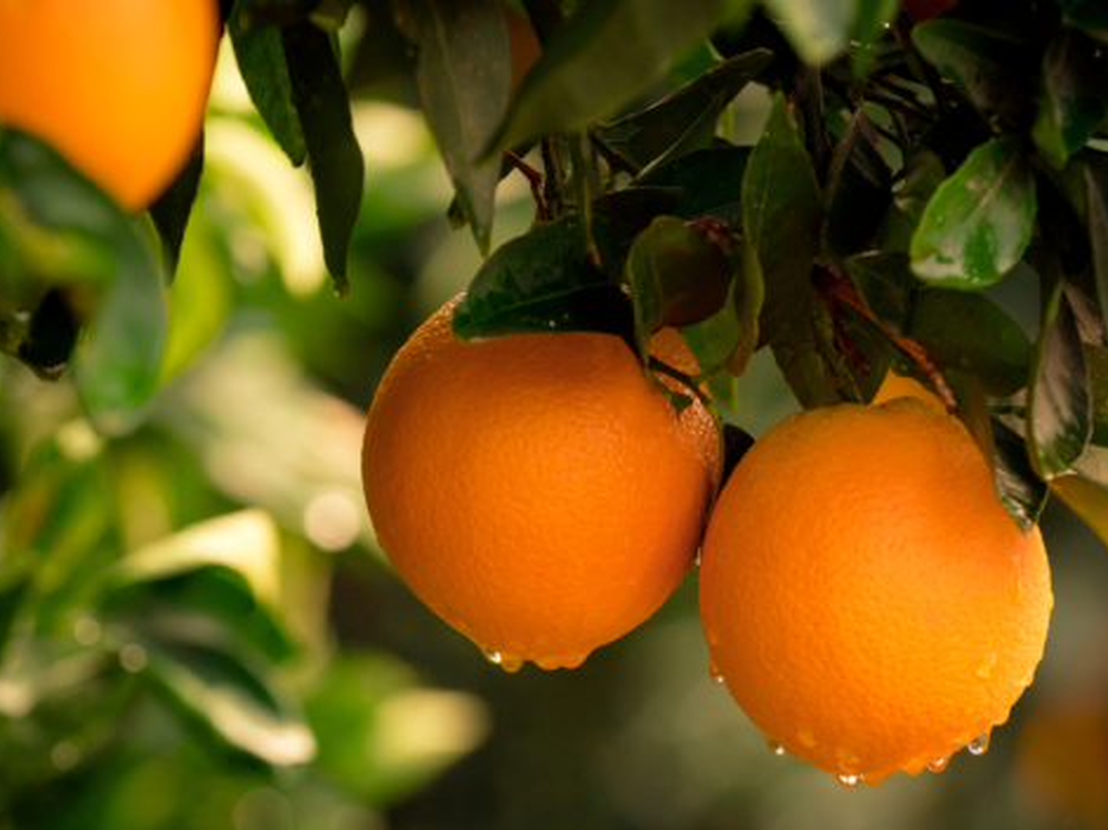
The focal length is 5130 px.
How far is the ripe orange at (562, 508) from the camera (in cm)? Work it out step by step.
Opposite edges: (544, 334), (544, 669)
Real span ≈ 6.9 cm
Span in the image = 669 - 334 = 335 px
Distance from the camera = focal length * real span / span in the image = 5130 * 6.9 / 335 = 105.7 cm
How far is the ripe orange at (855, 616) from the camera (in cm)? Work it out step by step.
Opposite edges: (874, 405), (874, 784)
Real span ≈ 7.7 cm
Span in the image = 784 - 405 = 379 px
Distance from the camera = focal length * real span / span in the image = 5130 * 7.7 / 379 = 104.2 cm
